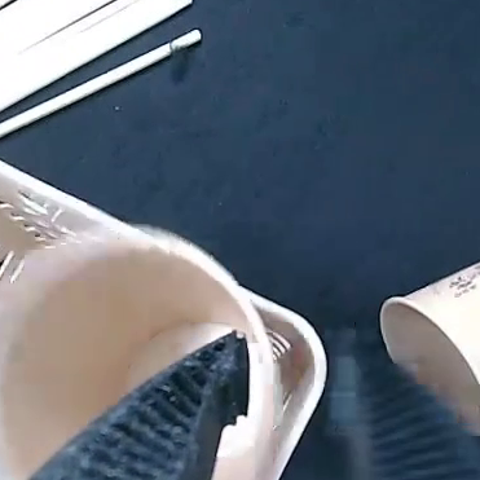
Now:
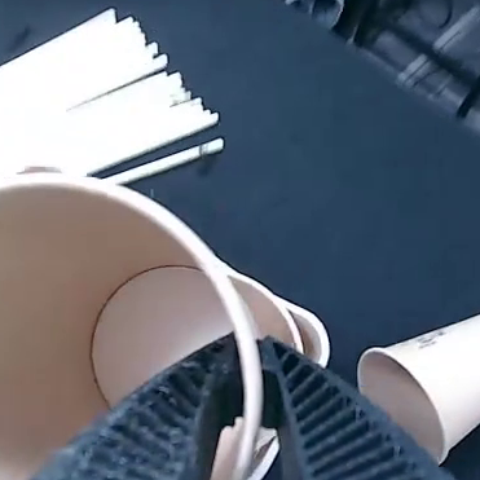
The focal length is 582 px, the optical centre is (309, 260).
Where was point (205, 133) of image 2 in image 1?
[176, 22]
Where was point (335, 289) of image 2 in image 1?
[351, 215]
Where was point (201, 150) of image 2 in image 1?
[172, 47]
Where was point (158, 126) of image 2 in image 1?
[115, 19]
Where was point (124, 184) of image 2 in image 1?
[82, 101]
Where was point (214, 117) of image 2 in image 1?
[186, 0]
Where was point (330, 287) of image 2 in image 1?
[344, 213]
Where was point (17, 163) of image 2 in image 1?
out of view
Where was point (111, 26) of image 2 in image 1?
out of view
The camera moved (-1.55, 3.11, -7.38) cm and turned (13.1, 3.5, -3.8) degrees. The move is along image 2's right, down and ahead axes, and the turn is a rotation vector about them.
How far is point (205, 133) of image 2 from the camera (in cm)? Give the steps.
In image 1: (176, 22)
Lens distortion: small
With the camera's turn undone = (176, 22) rotated by (-13.1, -3.5, 3.8) degrees = (159, 155)
Disparity in x = 159 - 205 = -46 px
Pixels from centre = 159 - 309 = -150 px
Depth = (focal length * move right - pixels from centre * move ahead) / disparity = (582 * (-1.55) - (-150) * (-7.38)) / (-46) = (-902.1 - 1107) / (-46) = -2009.1 / (-46) = 43.7 cm
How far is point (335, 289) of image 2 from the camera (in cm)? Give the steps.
In image 1: (351, 215)
Lens distortion: small
With the camera's turn undone = (351, 215) rotated by (-13.1, -3.5, 3.8) degrees = (314, 350)
Disparity in y = 350 - 289 = 61 px
Pixels from centre = 350 - 260 = 90 px
Depth = (focal length * move down - pixels from centre * move ahead) / disparity = (582 * 3.11 - 90 * (-7.38)) / 61 = (1810.02 - (-664.2)) / 61 = 2474.22 / 61 = 40.6 cm
